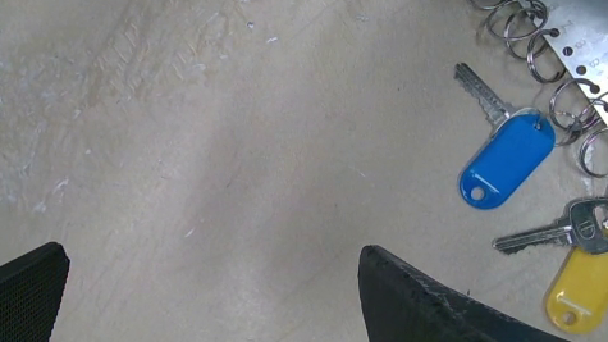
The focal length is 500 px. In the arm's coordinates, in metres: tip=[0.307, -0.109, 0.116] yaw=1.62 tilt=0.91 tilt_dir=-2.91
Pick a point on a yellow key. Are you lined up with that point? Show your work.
Yellow key: pixel (589, 279)
Spot straight below the gripper: (264, 236)
Offset right in the image ≈ 0.144 m
Offset up in the image ≈ -0.016 m
Image right, in the arm's axes = (cos(yaw), sin(yaw)) = (cos(1.62), sin(1.62)) = (-0.049, 0.999)
Image up, in the arm's axes = (-sin(yaw), cos(yaw)) = (-0.999, -0.049)
Move = offset right × image right + offset up × image up = 0.144 × (-0.049, 0.999) + (-0.016) × (-0.999, -0.049) = (0.009, 0.145) m
New position = tip + move = (0.307, -0.109) + (0.009, 0.145) = (0.316, 0.036) m
Length of the move = √(0.009² + 0.145²) = 0.145 m
Lined up (within 0.02 m)? 0.145 ≥ 0.02, so no
